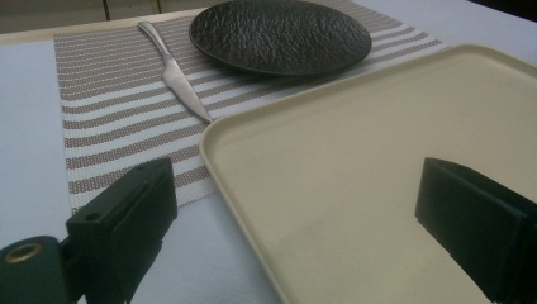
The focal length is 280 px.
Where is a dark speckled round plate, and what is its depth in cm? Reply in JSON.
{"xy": [275, 37], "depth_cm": 33.7}
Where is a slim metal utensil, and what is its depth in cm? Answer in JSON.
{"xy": [176, 81], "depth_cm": 27.2}
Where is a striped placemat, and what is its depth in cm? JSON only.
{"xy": [129, 126], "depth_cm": 22.4}
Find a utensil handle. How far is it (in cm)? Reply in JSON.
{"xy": [146, 25], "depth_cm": 35.3}
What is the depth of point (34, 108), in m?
0.233
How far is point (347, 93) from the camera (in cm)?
26.7
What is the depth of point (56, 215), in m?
0.167
